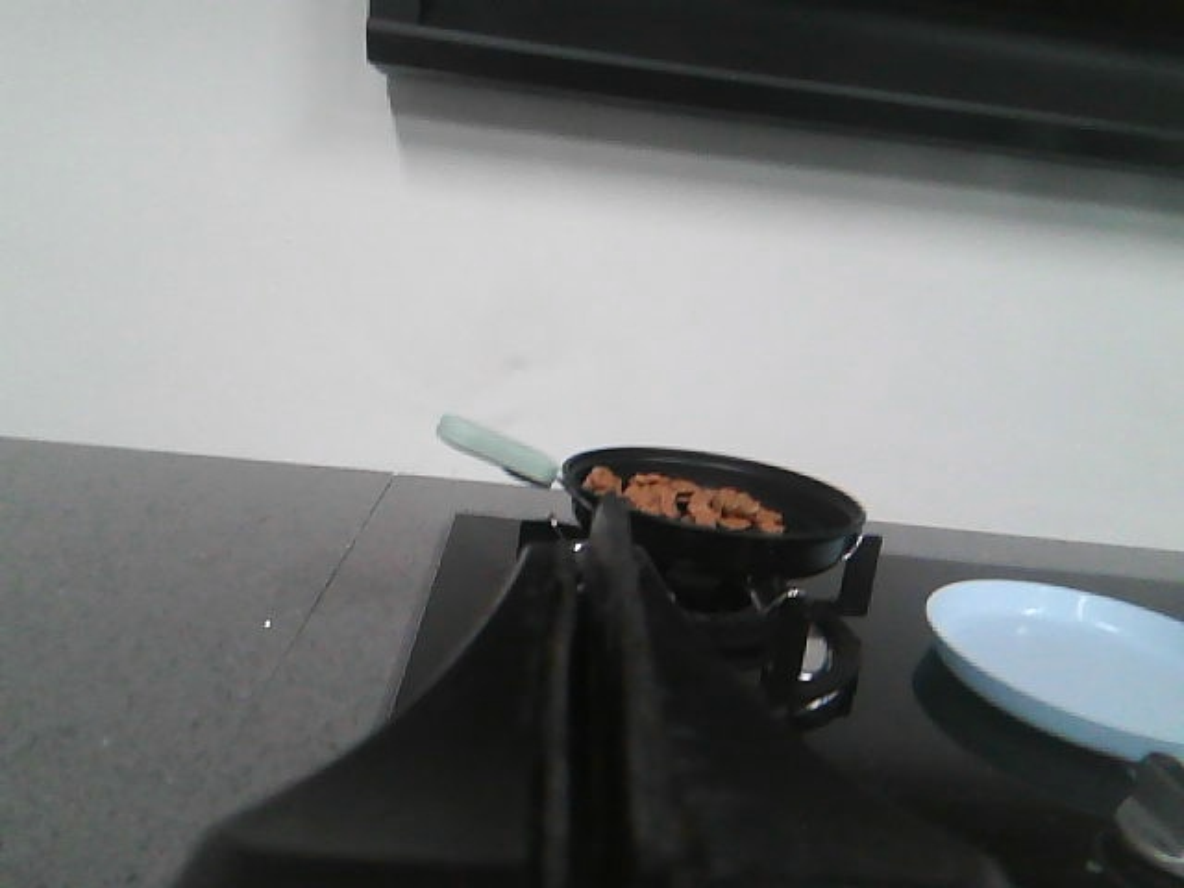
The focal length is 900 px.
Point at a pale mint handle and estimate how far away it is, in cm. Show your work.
Location: (467, 435)
Endpoints: (440, 425), (555, 475)
Span in pixels = √((555 - 440)² + (475 - 425)²) = 125 px
True span ≈ 6.1 cm
Distance from the camera = focal length · true span / span in pixels = 900 · 6.1 / 125 = 43.9 cm
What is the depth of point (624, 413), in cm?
76.1
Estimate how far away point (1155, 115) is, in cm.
66.2
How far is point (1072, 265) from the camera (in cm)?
75.2
